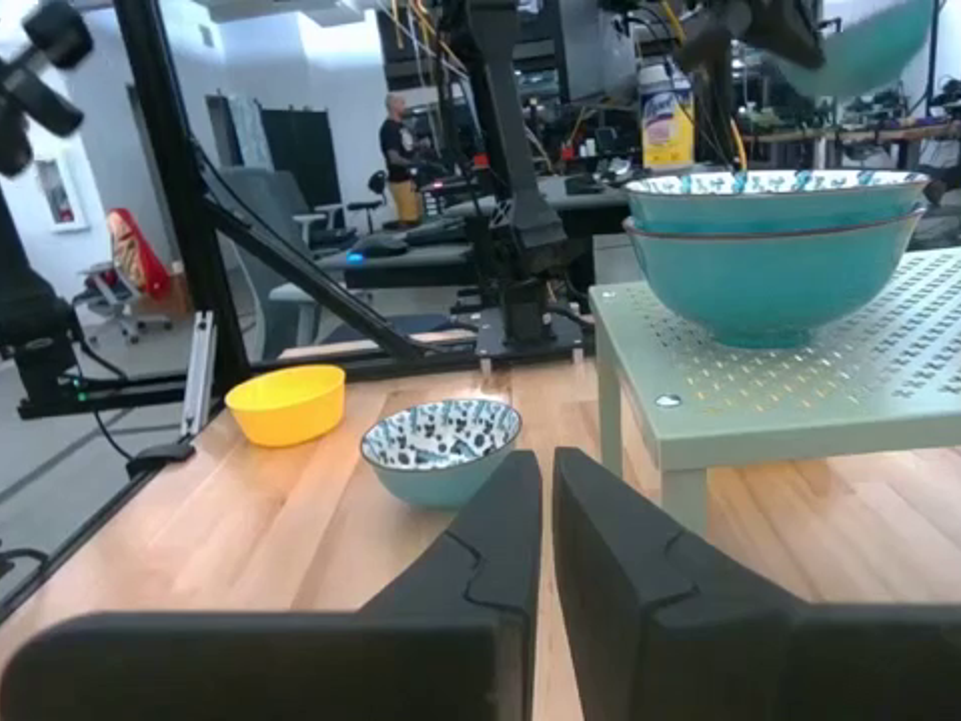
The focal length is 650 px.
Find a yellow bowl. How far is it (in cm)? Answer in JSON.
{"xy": [297, 419], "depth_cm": 61.8}
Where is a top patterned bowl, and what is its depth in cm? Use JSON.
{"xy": [759, 201], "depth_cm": 22.7}
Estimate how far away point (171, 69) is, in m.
0.689
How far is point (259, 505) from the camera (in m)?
0.523
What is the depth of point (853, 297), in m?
0.247
